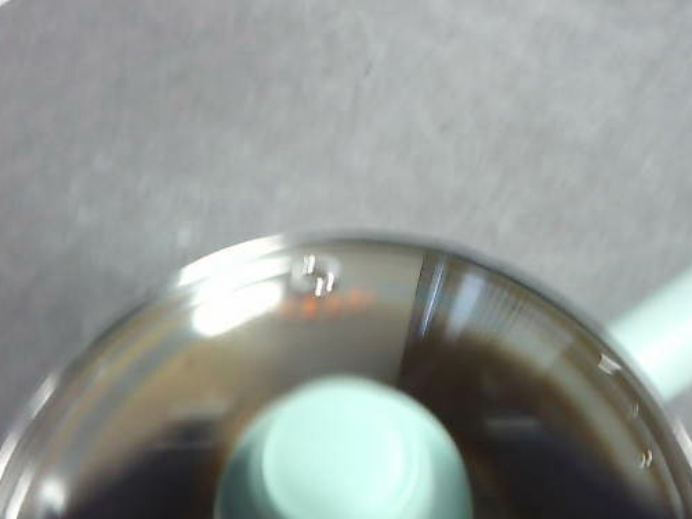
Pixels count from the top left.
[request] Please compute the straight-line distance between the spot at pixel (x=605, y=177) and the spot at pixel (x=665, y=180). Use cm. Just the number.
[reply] 3.5
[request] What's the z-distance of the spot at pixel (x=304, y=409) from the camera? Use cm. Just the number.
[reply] 10.5
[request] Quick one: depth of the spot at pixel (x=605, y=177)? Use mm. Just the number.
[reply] 387
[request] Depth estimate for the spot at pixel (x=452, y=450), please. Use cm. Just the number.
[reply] 11.7
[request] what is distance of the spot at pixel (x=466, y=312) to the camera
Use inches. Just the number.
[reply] 6.5
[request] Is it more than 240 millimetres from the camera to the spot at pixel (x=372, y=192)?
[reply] yep
